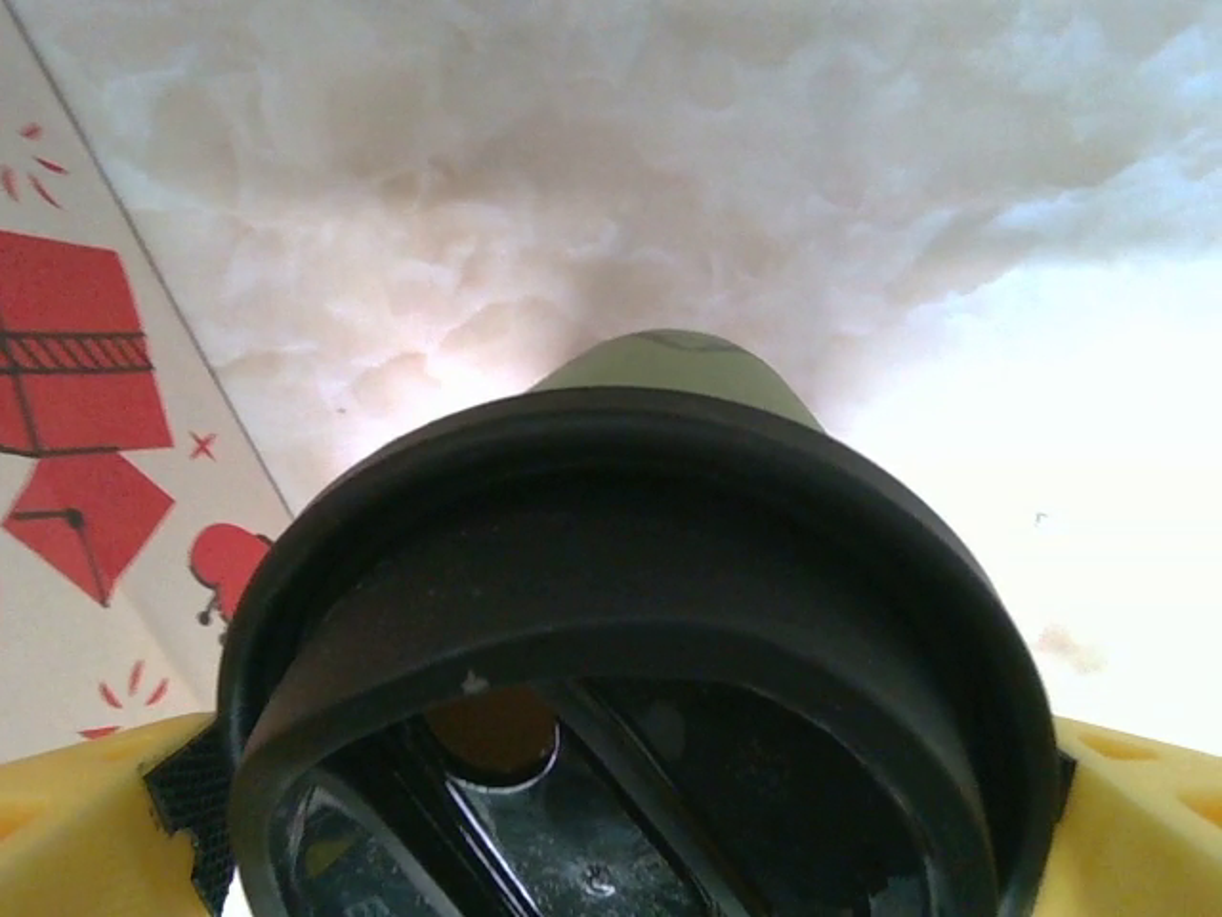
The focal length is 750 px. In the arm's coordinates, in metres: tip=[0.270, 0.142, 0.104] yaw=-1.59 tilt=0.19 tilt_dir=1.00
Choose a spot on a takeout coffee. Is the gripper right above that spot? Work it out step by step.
Takeout coffee: pixel (659, 575)
Spot straight below the gripper: (616, 750)
Gap right in the image ≈ 0.006 m
Gap up in the image ≈ 0.034 m
Image right, in the arm's axes = (cos(yaw), sin(yaw)) = (cos(-1.59), sin(-1.59)) = (-0.019, -1.000)
Image up, in the arm's axes = (-sin(yaw), cos(yaw)) = (1.000, -0.019)
Move = gap right · image right + gap up · image up = 0.006 · (-0.019, -1.000) + 0.034 · (1.000, -0.019) = (0.034, -0.007) m
New position = tip + move = (0.270, 0.142) + (0.034, -0.007) = (0.304, 0.135) m
Length of the move = √(0.034² + (-0.007)²) = 0.035 m
Lined up (within 0.02 m)? 0.035 ≥ 0.02, so no
